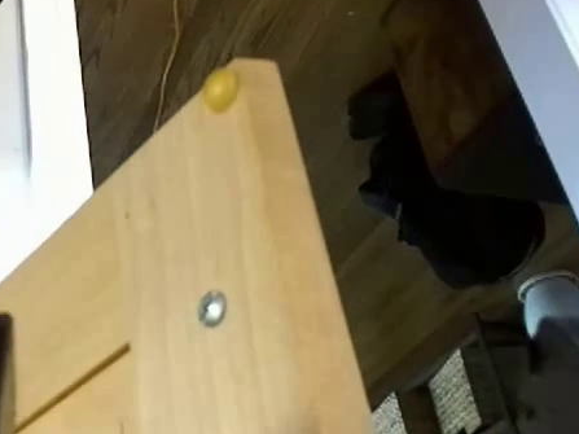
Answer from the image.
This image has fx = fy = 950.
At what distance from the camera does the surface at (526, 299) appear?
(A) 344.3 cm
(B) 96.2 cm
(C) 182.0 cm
A
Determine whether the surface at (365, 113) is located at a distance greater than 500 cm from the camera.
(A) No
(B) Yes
A
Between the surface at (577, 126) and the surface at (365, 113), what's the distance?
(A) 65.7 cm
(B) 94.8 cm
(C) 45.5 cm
B
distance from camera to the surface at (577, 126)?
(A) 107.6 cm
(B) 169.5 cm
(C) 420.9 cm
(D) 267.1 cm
B
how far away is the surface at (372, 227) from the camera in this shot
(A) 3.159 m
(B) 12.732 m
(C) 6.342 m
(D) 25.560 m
A
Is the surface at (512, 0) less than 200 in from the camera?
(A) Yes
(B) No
A
